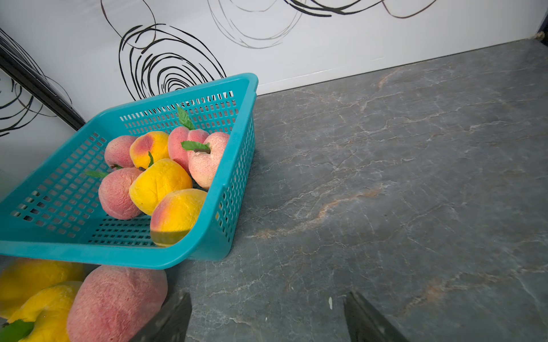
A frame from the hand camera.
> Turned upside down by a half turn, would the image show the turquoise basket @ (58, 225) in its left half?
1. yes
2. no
2.
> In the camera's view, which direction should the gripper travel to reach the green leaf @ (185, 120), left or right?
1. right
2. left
2.
